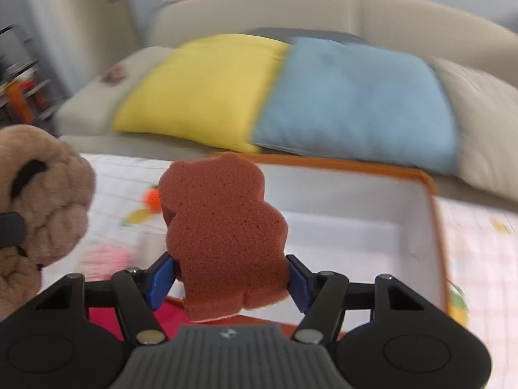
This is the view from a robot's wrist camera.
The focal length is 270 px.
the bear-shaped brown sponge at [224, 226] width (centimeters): 6
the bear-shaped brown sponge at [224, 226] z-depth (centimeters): 13
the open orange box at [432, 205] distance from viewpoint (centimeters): 25
